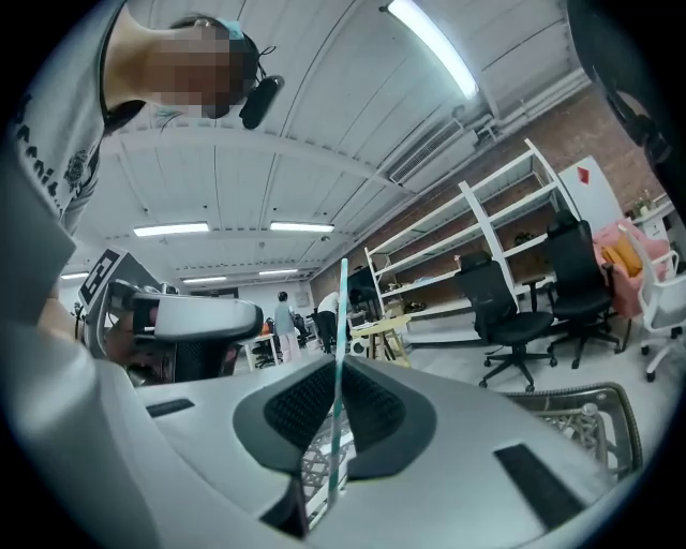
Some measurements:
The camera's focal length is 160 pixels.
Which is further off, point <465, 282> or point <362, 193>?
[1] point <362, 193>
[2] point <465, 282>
[1]
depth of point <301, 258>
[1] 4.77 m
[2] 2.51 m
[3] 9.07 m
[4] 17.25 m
[1]
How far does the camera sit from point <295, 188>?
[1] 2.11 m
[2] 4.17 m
[1]
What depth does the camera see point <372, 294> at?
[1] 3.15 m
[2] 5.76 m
[1]
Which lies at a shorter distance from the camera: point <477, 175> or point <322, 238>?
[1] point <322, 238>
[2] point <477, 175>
[2]
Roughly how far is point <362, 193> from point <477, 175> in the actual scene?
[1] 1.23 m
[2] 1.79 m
[2]
